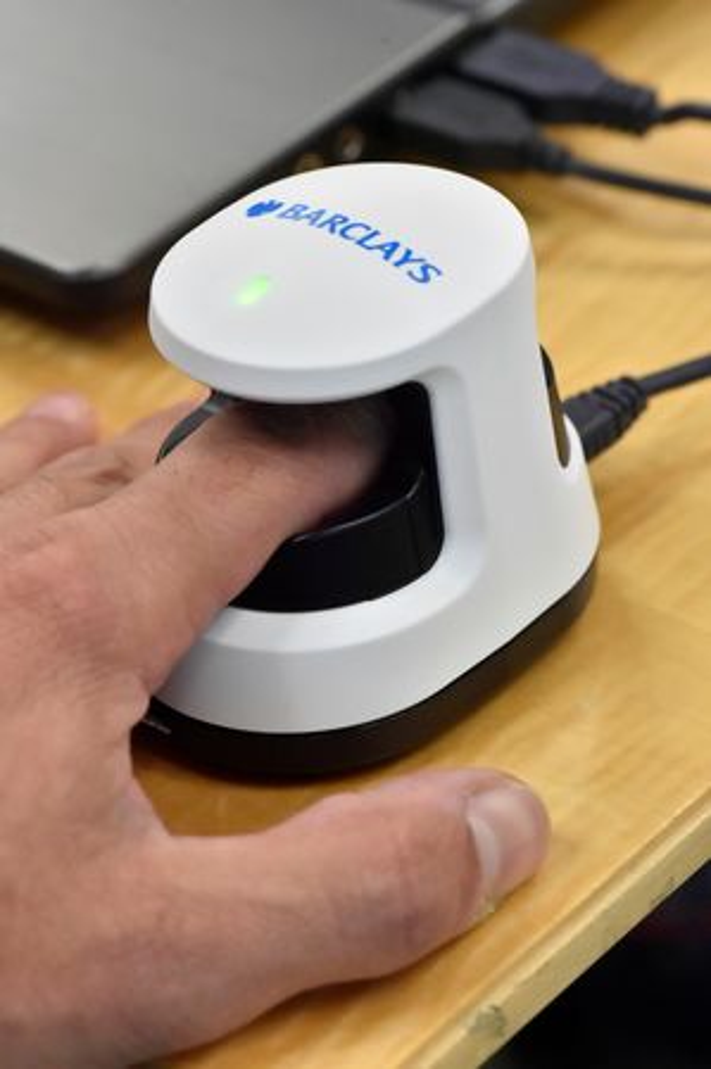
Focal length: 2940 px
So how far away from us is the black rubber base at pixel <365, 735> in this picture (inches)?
About 18.5 inches.

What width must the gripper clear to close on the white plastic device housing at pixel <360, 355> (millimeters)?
About 64 millimeters.

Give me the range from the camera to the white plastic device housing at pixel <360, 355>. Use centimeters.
About 45.2 centimeters.

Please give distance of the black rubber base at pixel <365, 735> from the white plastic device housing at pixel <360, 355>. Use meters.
About 0.062 meters.

